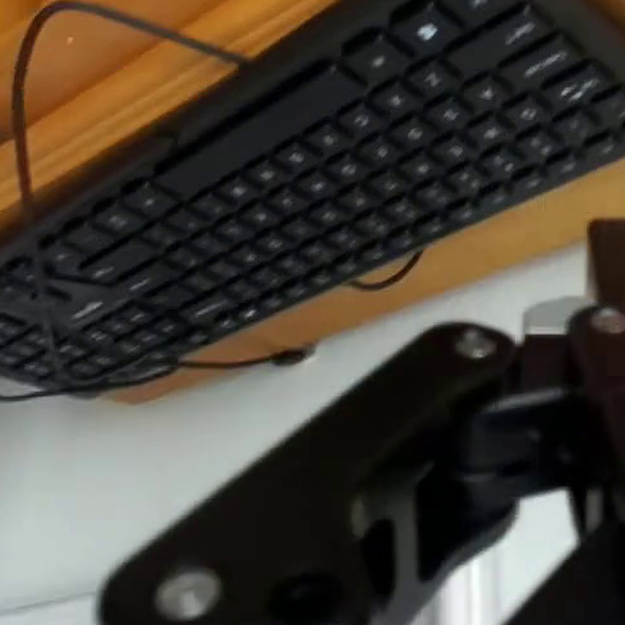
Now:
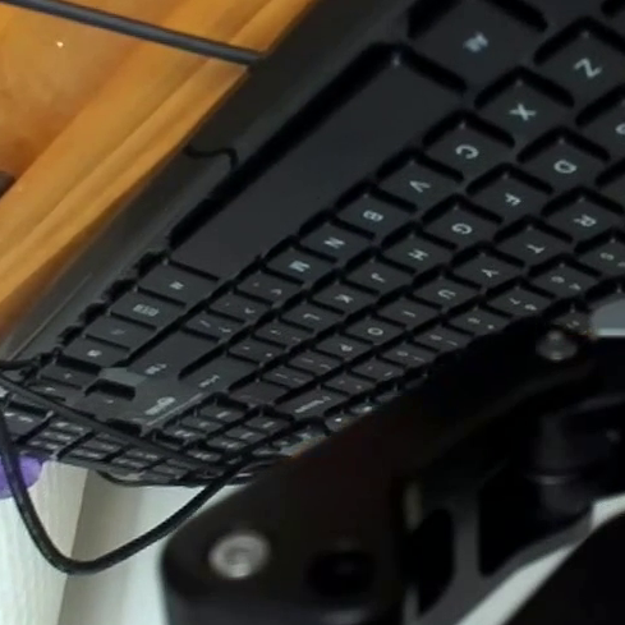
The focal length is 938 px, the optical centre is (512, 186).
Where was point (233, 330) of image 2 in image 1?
[173, 240]
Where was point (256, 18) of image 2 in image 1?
[244, 37]
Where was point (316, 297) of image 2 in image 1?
[242, 215]
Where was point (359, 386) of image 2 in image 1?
[249, 292]
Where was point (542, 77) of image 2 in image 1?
[409, 82]
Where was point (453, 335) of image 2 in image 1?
[326, 248]
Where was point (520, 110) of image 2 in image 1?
[395, 99]
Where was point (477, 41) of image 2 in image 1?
[379, 61]
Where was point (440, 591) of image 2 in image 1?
on the gripper
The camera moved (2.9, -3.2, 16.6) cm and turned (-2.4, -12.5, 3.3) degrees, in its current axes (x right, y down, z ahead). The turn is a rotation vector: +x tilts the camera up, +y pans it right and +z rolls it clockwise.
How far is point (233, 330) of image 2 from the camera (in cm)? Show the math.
Match in image 1: (173, 240)
Lens distortion: small
Corrected for the turn = (173, 240) rotated by (2.4, 12.5, -3.3) degrees = (393, 211)
Disparity in x = 393 - 233 = 160 px
Pixels from centre = 393 - 512 = -119 px
Depth = (focal length * move right - pixels from centre * move ahead) / disparity = (938 * 2.9 - (-119) * 16.6) / 160 = (2720.2 - (-1975.4)) / 160 = 4695.6 / 160 = 29.3 cm
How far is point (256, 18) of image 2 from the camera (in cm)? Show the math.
Match in image 1: (244, 37)
Lens distortion: small
Corrected for the turn = (244, 37) rotated by (2.4, 12.5, -3.3) degrees = (445, 12)
Disparity in x = 445 - 256 = 189 px
Pixels from centre = 445 - 512 = -67 px
Depth = (focal length * move right - pixels from centre * move ahead) / disparity = (938 * 2.9 - (-67) * 16.6) / 189 = (2720.2 - (-1112.2)) / 189 = 3832.4 / 189 = 20.3 cm
